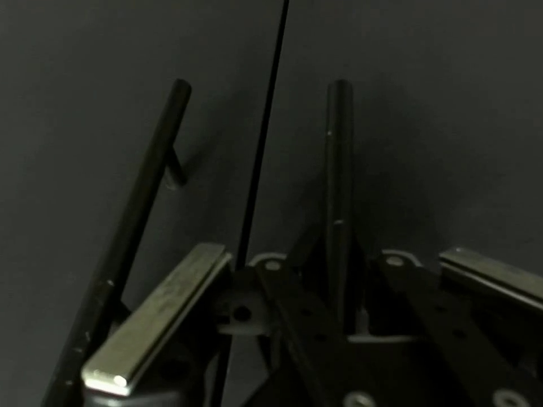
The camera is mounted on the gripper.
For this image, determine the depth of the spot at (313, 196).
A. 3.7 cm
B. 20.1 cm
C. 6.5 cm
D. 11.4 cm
B
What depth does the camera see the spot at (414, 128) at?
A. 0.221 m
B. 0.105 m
A
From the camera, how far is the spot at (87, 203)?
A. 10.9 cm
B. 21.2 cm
B
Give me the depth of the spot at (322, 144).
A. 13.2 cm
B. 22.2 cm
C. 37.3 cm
B
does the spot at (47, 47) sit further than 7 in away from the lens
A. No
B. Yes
B
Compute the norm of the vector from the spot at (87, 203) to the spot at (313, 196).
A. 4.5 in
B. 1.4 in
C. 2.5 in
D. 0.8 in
A
